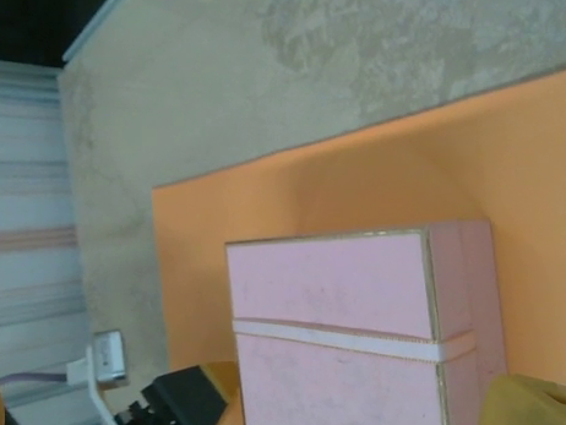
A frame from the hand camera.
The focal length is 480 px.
Tell me the distance from the viewpoint to the box near x=350, y=347.
Close to 253mm.
If you stretched a string from the point at x=276, y=268 straight to the box near x=350, y=347, how long would it be?
Best guess: 65mm.
The point at x=419, y=135 and the point at x=30, y=114: which is further from the camera?
The point at x=30, y=114 is farther.
Does the point at x=276, y=268 fall at a range of less than 100mm from the camera? Answer yes or no.
No
What depth would a depth sensor at the camera report for the point at x=9, y=129?
I'd say 695mm.
How far is the point at x=9, y=129 away from the point at x=120, y=222?
Around 275mm, point to point.
What margin of depth does the point at x=41, y=212 have over the point at x=229, y=18?
Roughly 293mm.
How far is the point at x=419, y=135 located from the point at x=41, y=212?
approx 615mm
